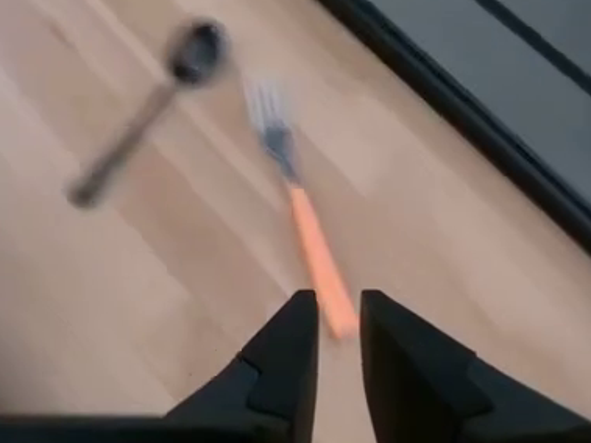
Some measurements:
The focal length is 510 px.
**Question:** Q: in the gripper's frame, how should the end effector translate to align with the dark spoon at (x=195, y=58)?
1. right: 83 mm, down: 45 mm 2. left: 83 mm, down: 45 mm 3. left: 83 mm, up: 45 mm 4. right: 83 mm, up: 45 mm
**Answer:** 3

**Question:** Is the dark spoon beyond where the jaws end up after a 100 mm advance along their pointing direction?
1. Yes 2. No
**Answer:** 1

**Question:** How far would the fingers have to move in a straight line to touch the fork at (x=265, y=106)?
1. 285 mm 2. 172 mm 3. 104 mm 4. 62 mm
**Answer:** 1

